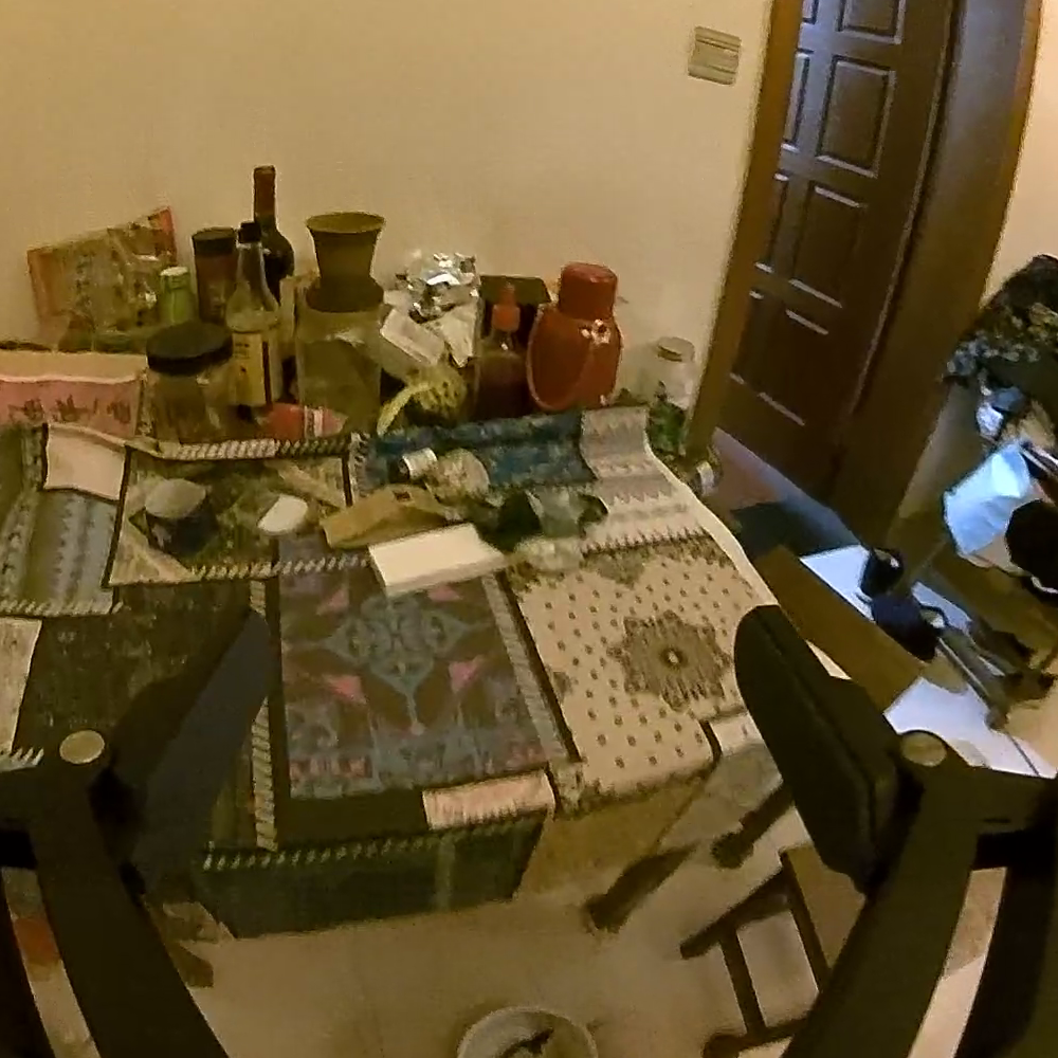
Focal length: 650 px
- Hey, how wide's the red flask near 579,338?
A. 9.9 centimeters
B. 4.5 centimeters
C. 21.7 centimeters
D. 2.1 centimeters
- A. 9.9 centimeters
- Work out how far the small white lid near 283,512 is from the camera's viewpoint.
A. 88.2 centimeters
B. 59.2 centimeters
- B. 59.2 centimeters
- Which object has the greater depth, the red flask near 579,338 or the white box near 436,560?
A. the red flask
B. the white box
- A. the red flask
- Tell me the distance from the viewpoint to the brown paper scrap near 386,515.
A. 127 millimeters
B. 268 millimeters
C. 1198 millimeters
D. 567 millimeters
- D. 567 millimeters
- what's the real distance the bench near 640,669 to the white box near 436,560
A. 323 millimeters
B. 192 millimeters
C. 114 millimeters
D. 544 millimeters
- B. 192 millimeters
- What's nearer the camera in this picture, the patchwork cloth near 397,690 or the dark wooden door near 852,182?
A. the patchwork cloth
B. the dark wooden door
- A. the patchwork cloth
